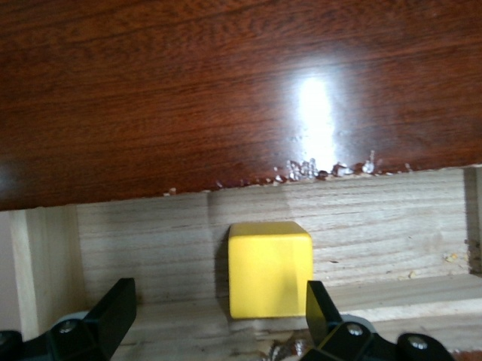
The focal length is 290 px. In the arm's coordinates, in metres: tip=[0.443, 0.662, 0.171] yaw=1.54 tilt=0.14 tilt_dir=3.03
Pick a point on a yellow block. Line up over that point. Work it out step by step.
Yellow block: pixel (270, 268)
Going straight down, the gripper lands at: (224, 284)
Offset right in the picture ≈ 0.027 m
Offset up in the picture ≈ 0.010 m
Picture right, in the arm's axes = (cos(yaw), sin(yaw)) = (cos(1.54), sin(1.54)) = (0.031, 1.000)
Picture up, in the arm's axes = (-sin(yaw), cos(yaw)) = (-1.000, 0.031)
Move = offset right × picture right + offset up × picture up = 0.027 × (0.031, 1.000) + 0.010 × (-1.000, 0.031) = (-0.009, 0.027) m
New position = tip + move = (0.443, 0.662) + (-0.009, 0.027) = (0.434, 0.689) m
Distance to move = √((-0.009)² + 0.027²) = 0.028 m
Lined up before the move (within 0.02 m)? 0.028 ≥ 0.02, so no
